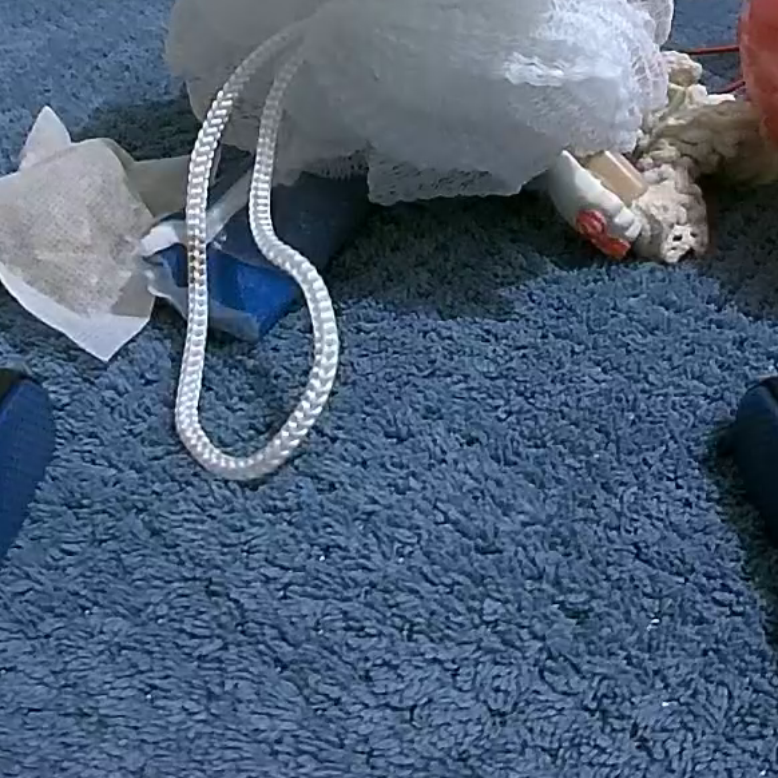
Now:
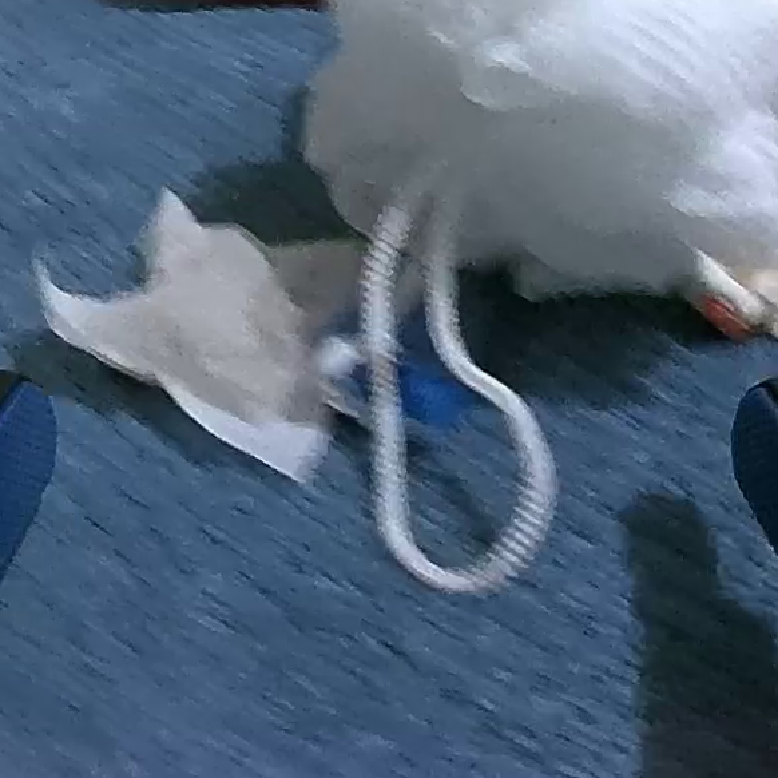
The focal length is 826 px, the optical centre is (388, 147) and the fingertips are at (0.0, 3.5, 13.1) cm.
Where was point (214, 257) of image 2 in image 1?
[69, 156]
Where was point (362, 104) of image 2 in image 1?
[213, 5]
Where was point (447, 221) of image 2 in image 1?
[273, 103]
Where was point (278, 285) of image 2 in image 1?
[127, 184]
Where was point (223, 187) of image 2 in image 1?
[115, 119]
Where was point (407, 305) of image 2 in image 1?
[239, 197]
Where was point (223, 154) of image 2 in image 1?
[127, 95]
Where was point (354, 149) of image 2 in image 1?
[209, 52]
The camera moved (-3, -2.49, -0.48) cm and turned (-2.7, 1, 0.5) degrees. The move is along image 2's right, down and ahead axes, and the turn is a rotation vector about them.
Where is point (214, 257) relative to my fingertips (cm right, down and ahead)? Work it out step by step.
In image 1: (69, 156)
Lens distortion: too large to triangulate
Estimated depth ~ 14.9 cm
Right of the camera = (x - centre x) * depth / focal length = (214 - 388) * 14.9 / 826 = -3.1 cm
Down from the camera = (y - centre y) * depth / focal length = (257 - 147) * 14.9 / 826 = 2.0 cm
From the fingertips = (right, down, depth) - fingertips = (-3.1, 2.0, 14.9) - (0.0, 3.5, 13.1) = (-3.1, -1.5, 1.8) cm
Would closing now pinch that exact spot? no
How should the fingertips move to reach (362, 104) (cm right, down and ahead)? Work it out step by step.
In image 1: (213, 5)
Lens distortion: small
Corrected for the turn = (213, 5) rotated by (2.7, -1, -0.5) degrees = (195, -34)
Shift in x = 195 - 362 = -167 px
Pixels from centre = 195 - 388 = -193 px
Depth = (focal length * move right - pixels from centre * move ahead) / shift = (826 * (-3) - (-193) * (-0.48)) / (-167) = (-2478 - 92.64) / (-167) = -2570.64 / (-167) = 15.4 cm
Right of the camera = (x - centre x) * depth / focal length = (362 - 388) * 15.4 / 826 = -0.5 cm
Down from the camera = (y - centre y) * depth / focal length = (104 - 147) * 15.4 / 826 = -0.8 cm
From the fingertips = (right, down, depth) - fingertips = (-0.5, -0.8, 15.4) - (0.0, 3.5, 13.1) = (-0.5, -4.3, 2.3) cm
Would closing now pinch that exact spot? no
